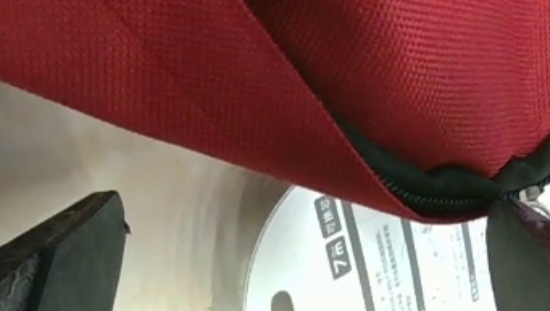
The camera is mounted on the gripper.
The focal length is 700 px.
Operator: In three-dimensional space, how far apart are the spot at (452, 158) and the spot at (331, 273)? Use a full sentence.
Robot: The straight-line distance between the spot at (452, 158) and the spot at (331, 273) is 75 mm.
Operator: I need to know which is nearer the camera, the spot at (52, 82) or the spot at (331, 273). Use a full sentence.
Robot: Between the spot at (52, 82) and the spot at (331, 273), the one more in the foreground is the spot at (52, 82).
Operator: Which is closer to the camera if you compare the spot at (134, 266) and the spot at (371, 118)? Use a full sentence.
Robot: Between the spot at (134, 266) and the spot at (371, 118), the lens is nearest to the spot at (371, 118).
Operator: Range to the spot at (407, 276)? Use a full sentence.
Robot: The photo places the spot at (407, 276) at a depth of 219 mm.
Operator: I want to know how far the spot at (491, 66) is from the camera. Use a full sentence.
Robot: Along the camera's viewing axis, the spot at (491, 66) is 129 mm out.
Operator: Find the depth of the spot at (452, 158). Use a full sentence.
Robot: The estimated depth of the spot at (452, 158) from the camera is 136 mm.
